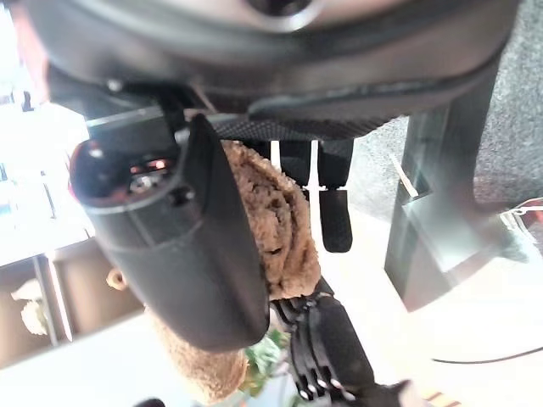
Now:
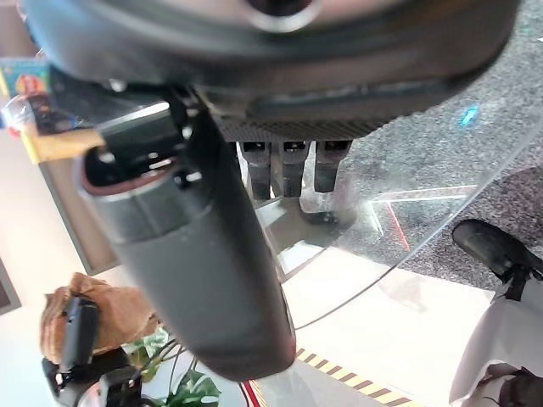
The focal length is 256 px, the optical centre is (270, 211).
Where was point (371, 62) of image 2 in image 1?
on the gripper
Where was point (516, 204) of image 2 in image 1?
out of view
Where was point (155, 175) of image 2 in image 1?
moved
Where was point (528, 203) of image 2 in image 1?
out of view
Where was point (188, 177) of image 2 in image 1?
moved
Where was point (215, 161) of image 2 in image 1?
on the gripper
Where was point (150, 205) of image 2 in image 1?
moved
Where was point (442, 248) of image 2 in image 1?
out of view
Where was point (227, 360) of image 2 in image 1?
on the gripper
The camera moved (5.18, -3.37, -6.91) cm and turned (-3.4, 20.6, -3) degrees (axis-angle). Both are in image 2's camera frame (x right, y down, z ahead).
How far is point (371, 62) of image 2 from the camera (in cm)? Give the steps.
Same point in image 1: it moves with the camera, so can't triangulate
Depth ≈ 5.0 cm
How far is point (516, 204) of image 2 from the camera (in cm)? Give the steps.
Same point in image 1: out of view, so can't triangulate
Depth ≈ 50.8 cm
